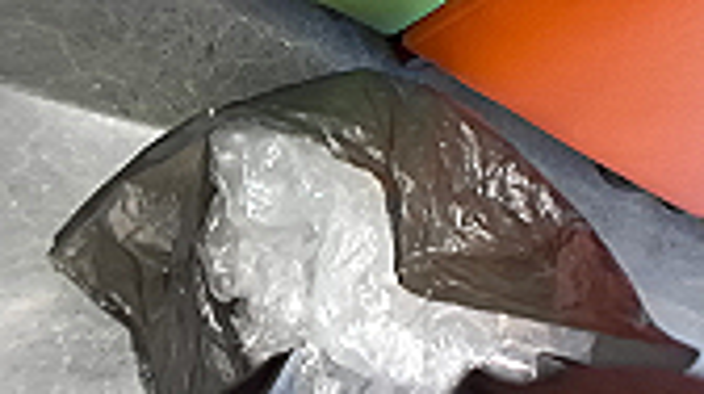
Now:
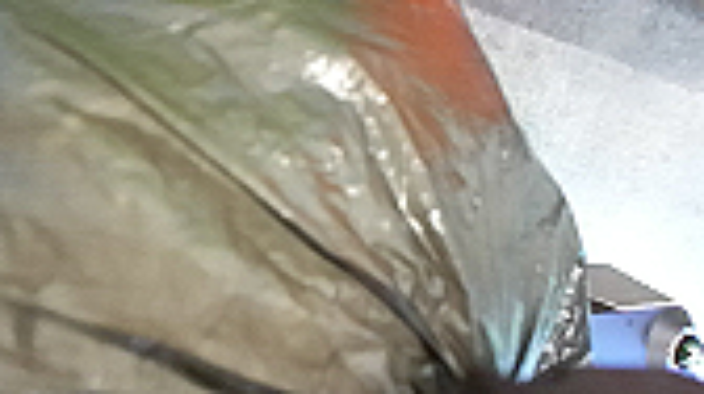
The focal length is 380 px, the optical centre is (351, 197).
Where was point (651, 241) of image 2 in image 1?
out of view
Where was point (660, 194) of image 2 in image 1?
out of view
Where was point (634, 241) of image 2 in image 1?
out of view
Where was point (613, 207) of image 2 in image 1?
out of view
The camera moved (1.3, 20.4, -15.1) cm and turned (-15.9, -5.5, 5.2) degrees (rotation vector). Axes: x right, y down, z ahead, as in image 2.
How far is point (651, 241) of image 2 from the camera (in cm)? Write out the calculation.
Same point in image 1: out of view, so can't triangulate
Depth by eye: about 94.3 cm
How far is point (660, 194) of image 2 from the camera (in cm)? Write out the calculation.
Same point in image 1: out of view, so can't triangulate
Depth by eye: about 92.9 cm
